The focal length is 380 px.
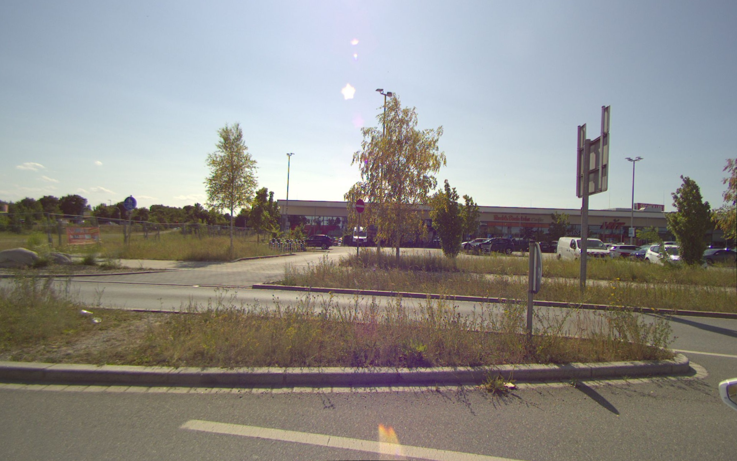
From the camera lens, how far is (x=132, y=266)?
43.2ft

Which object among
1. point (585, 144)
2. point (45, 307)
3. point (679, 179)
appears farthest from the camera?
point (679, 179)

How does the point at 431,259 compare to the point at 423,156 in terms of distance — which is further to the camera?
the point at 423,156

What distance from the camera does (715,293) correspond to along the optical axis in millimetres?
9260

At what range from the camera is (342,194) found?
18449 millimetres

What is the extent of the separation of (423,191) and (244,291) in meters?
10.1

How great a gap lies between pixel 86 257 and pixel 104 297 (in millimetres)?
7449

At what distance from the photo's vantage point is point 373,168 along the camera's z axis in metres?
18.0

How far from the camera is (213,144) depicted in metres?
19.5

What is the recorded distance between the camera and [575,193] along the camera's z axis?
440 inches

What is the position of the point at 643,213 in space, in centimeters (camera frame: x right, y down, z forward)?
(4186, -288, 5813)

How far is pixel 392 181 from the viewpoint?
16384 millimetres

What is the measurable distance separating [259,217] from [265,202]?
5653 millimetres

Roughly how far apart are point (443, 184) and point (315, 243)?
2213 centimetres

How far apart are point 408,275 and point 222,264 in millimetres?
7716

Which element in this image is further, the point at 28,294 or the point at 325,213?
the point at 325,213

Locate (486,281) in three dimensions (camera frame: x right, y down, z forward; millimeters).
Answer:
(3404, 1369, 11128)

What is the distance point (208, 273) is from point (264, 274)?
5.96 ft

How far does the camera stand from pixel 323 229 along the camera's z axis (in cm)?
6374

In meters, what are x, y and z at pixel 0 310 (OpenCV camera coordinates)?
(-4.43, 0.89, 4.52)

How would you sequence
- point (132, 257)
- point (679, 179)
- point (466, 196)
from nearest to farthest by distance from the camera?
1. point (132, 257)
2. point (679, 179)
3. point (466, 196)

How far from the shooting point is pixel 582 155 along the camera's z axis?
1036 centimetres

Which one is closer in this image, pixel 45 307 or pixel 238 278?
pixel 45 307
